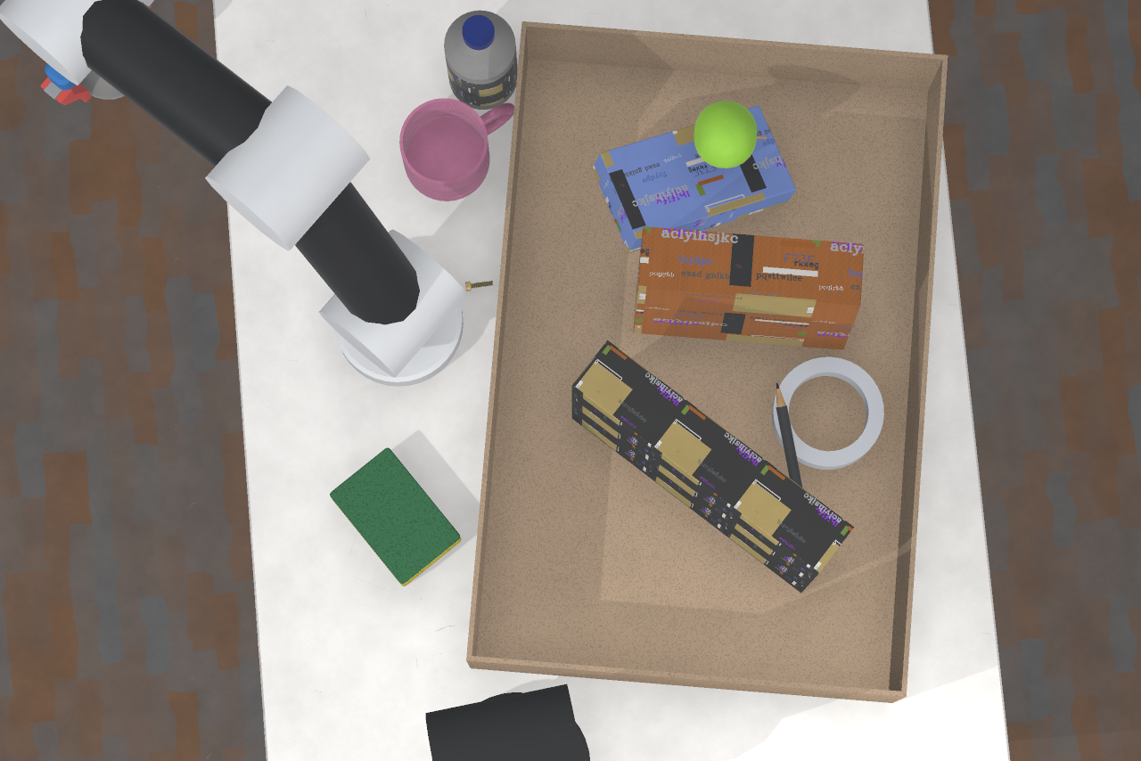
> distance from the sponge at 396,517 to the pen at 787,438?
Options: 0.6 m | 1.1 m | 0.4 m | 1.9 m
0.4 m
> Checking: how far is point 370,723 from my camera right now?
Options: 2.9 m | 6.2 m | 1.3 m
2.9 m
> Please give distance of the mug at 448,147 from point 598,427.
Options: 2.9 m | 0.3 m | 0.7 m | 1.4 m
0.3 m
